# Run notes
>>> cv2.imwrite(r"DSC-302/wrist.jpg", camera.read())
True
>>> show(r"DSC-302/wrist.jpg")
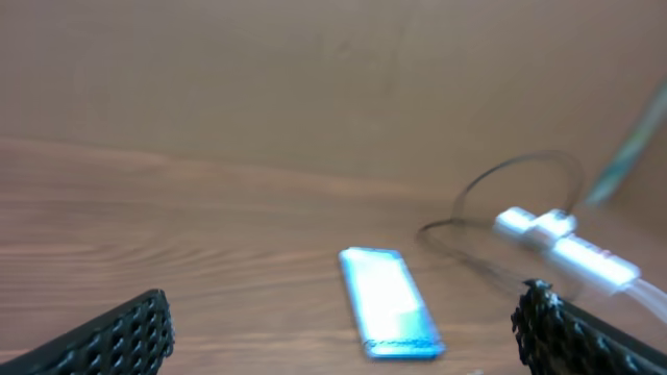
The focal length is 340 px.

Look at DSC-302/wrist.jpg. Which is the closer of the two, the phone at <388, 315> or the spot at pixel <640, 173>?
phone at <388, 315>
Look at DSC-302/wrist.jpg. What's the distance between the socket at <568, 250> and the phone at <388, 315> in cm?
39.6
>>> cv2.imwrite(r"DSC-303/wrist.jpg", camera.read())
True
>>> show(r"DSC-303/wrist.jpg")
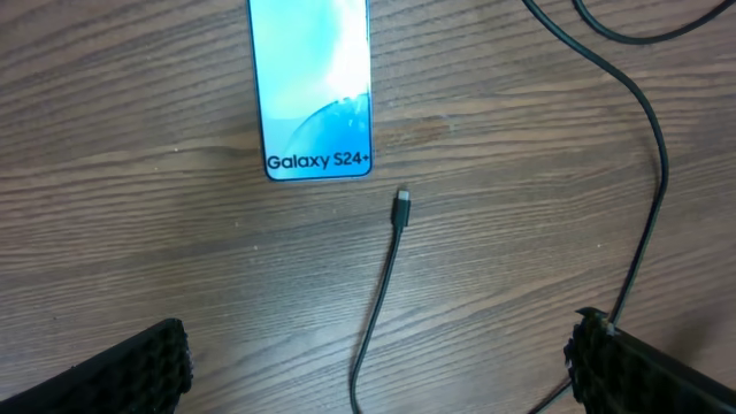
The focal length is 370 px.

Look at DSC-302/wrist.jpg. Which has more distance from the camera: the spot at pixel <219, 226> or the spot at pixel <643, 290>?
spot at pixel <643, 290>
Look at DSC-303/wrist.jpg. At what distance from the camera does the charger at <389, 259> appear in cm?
29.7
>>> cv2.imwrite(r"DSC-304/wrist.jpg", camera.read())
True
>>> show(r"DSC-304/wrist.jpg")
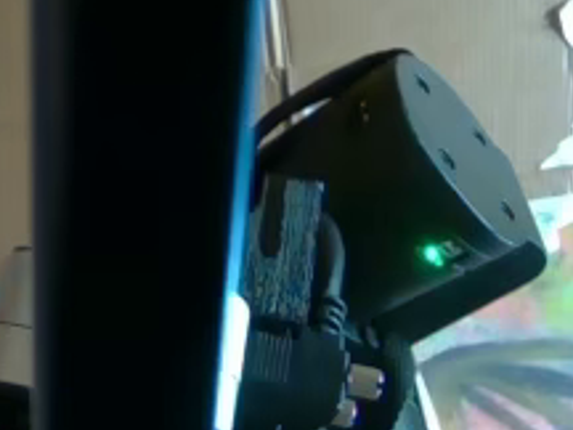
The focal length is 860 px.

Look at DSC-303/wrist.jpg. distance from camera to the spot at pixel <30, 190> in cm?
24.7
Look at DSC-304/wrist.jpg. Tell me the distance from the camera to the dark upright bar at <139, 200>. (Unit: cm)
4.8
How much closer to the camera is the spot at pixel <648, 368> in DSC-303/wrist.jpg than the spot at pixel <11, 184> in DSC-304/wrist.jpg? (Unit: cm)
91.2
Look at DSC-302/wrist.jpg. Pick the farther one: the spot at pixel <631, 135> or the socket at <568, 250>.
spot at pixel <631, 135>
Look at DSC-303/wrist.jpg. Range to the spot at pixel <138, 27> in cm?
22.9
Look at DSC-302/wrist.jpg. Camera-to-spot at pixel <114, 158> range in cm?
51.8
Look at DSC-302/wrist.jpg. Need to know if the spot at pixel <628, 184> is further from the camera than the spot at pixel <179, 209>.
yes
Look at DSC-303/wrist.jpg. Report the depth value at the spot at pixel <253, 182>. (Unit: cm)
26.6
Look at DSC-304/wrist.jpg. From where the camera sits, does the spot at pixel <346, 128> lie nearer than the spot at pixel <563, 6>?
yes
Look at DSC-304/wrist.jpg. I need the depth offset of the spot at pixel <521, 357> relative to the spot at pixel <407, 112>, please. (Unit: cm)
93.3
